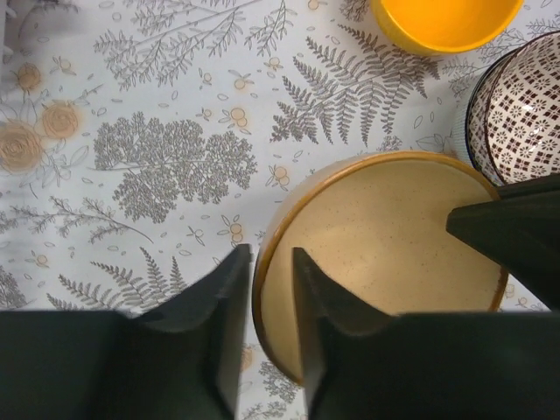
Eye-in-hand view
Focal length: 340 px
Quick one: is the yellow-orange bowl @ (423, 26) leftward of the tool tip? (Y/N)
N
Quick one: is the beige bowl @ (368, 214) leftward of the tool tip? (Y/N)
N
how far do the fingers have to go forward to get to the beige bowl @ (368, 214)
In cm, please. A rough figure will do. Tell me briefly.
The approach depth from the fingertips to the beige bowl @ (368, 214) is about 2 cm.
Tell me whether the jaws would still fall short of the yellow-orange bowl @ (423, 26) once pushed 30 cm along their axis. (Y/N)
N
